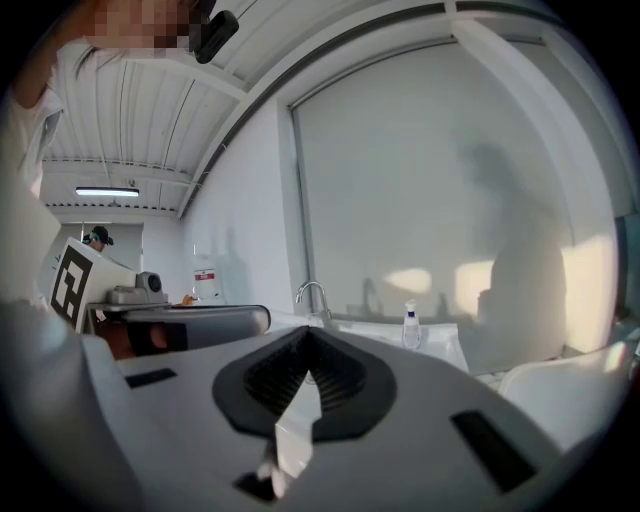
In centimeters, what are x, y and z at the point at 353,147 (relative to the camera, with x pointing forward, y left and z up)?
(73.1, -20.3, 61.5)

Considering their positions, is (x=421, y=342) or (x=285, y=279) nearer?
(x=421, y=342)

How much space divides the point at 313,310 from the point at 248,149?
1.421 metres

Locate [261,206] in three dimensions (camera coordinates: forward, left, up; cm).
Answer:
(96.4, 38.1, 34.0)

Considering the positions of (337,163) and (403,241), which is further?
(337,163)

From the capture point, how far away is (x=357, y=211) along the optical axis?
74.0cm

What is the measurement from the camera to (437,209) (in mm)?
529

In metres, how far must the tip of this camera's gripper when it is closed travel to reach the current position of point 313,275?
0.797

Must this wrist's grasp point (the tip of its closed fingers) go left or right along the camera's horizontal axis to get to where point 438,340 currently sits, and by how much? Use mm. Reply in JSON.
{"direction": "right", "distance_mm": 417}

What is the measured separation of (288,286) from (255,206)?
62.4 cm

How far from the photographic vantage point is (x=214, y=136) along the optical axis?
53.26 inches

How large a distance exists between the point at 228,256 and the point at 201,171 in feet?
5.223

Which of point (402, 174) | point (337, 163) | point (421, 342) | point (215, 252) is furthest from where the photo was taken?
point (215, 252)

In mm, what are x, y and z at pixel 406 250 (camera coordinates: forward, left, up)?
(613, -395, 26)

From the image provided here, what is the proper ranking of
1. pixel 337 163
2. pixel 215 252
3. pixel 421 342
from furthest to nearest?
1. pixel 215 252
2. pixel 337 163
3. pixel 421 342

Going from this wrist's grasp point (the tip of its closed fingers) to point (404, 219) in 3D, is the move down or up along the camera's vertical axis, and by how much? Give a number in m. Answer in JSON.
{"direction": "up", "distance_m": 0.219}

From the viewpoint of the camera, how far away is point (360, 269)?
0.737 m

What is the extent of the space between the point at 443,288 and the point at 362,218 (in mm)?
492

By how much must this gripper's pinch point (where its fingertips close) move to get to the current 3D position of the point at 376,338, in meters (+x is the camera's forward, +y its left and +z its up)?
(0.405, -0.231, -0.260)

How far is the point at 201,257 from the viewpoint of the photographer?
1302 millimetres

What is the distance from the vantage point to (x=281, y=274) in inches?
34.02

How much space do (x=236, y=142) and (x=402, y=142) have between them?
62.89 inches

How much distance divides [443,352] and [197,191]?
3.511 meters

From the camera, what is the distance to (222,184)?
4.657 ft

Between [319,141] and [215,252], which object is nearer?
[319,141]

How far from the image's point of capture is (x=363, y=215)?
0.722 metres

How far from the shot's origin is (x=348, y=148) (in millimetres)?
749
